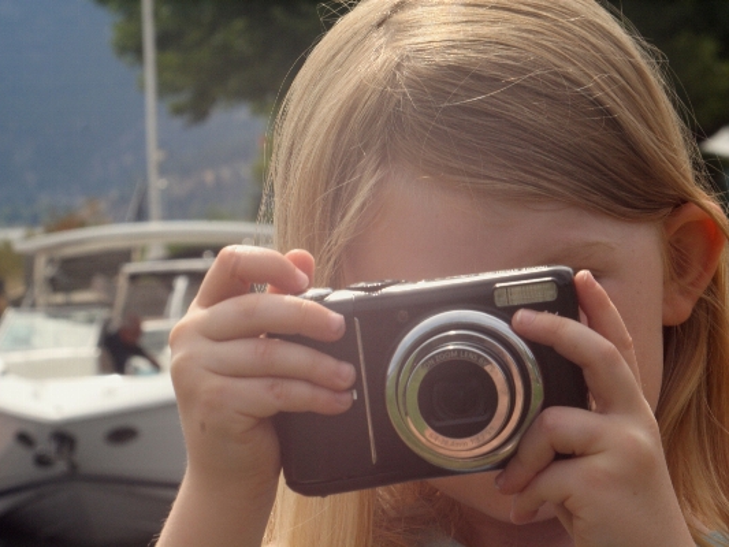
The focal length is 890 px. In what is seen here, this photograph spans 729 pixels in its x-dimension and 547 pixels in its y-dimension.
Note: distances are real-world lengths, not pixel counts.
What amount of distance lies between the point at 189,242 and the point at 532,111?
4692mm

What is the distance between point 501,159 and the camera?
1.11m

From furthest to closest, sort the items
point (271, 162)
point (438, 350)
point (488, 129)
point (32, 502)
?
point (32, 502) → point (271, 162) → point (488, 129) → point (438, 350)

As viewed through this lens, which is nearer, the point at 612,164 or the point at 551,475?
the point at 551,475

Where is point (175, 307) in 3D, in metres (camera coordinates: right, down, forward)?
(-1.22, 0.22, 5.74)

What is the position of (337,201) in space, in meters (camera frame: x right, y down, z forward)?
(-0.04, -0.10, 1.22)

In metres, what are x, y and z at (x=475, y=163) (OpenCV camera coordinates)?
(0.14, -0.14, 1.11)

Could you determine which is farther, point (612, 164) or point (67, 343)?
point (67, 343)

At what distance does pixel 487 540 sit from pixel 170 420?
3866 millimetres

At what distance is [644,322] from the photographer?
3.71 feet

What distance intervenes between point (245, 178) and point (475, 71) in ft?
71.7

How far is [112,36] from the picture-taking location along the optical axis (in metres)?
15.7

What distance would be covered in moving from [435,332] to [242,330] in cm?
22

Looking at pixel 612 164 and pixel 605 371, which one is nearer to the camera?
pixel 605 371

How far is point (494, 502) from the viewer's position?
110 cm

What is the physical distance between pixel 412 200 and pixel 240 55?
474 inches

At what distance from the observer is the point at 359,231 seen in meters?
1.15

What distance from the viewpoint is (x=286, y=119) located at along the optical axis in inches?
56.5

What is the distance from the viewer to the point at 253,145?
22462 millimetres

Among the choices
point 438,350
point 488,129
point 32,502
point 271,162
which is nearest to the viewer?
point 438,350

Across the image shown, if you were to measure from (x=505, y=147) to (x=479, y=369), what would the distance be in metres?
0.33

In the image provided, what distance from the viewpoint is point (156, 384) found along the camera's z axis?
191 inches

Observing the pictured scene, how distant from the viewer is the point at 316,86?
52.8 inches
